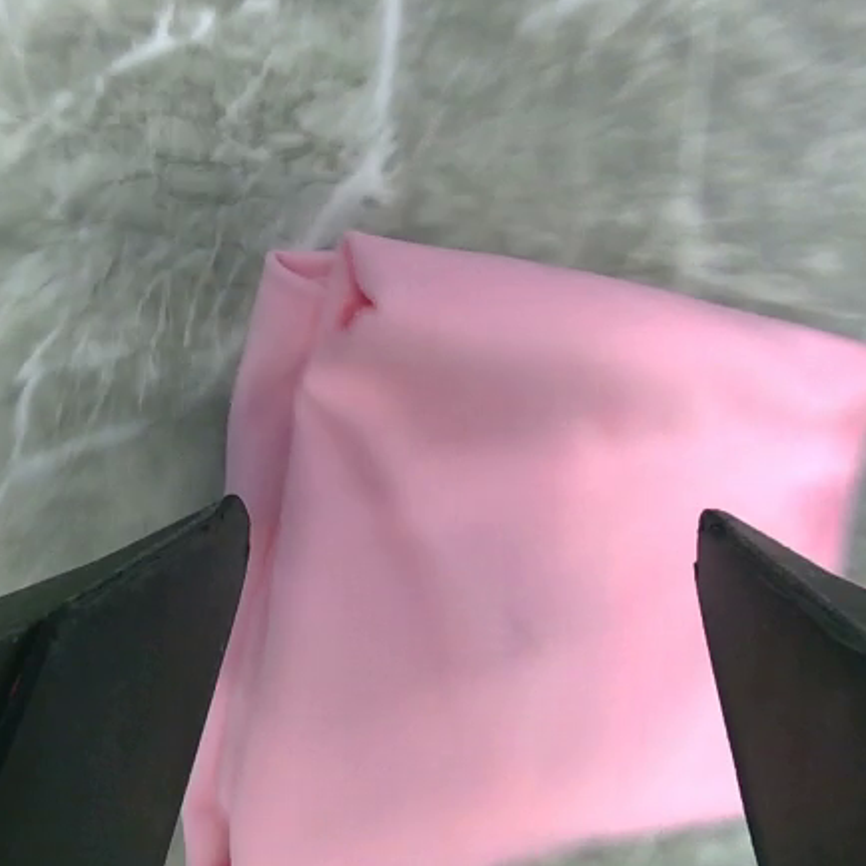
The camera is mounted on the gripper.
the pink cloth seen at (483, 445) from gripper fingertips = 2.7 inches
